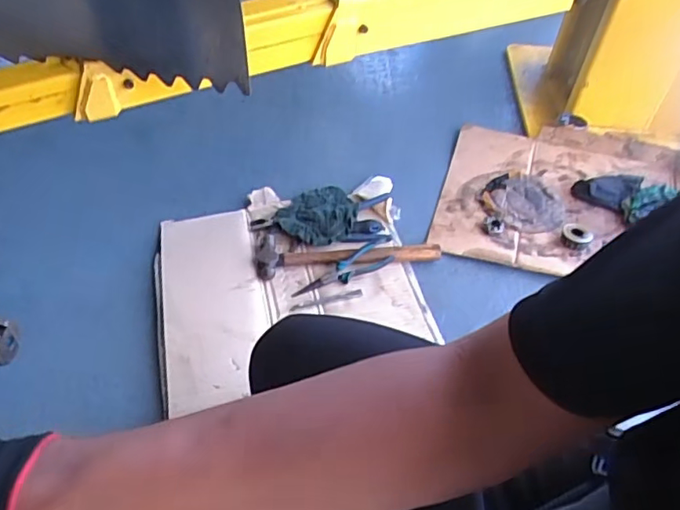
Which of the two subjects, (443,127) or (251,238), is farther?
(443,127)

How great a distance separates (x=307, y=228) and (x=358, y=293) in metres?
0.170

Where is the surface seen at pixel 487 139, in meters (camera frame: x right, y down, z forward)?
(0.362, -0.284, 1.370)

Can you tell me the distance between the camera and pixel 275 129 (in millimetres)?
1576

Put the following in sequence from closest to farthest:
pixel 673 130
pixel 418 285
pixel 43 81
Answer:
pixel 43 81, pixel 418 285, pixel 673 130

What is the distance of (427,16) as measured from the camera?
98.1 cm

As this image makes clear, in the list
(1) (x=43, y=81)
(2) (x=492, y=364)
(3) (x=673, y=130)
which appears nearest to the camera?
(2) (x=492, y=364)

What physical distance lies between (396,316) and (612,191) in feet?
2.041

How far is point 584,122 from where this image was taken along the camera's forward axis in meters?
1.423

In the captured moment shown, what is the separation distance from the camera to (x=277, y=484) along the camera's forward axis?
298mm

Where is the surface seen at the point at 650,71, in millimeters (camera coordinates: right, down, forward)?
(736, -436, 1325)

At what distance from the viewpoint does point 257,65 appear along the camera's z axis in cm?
88.2

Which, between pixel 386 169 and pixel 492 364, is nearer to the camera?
pixel 492 364

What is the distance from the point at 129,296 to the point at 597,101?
47.09 inches

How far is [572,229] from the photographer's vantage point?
115.2 cm

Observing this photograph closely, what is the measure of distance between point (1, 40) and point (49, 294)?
60.2 centimetres

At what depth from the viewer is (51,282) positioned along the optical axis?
1.167 metres

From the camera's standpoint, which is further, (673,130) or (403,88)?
(403,88)

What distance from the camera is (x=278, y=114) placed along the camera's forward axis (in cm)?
153.4

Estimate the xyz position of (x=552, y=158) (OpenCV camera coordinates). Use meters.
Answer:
(0.508, -0.232, 1.337)

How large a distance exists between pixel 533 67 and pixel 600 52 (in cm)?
39.1

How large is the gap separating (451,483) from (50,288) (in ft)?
3.530

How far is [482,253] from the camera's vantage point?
1.106 meters
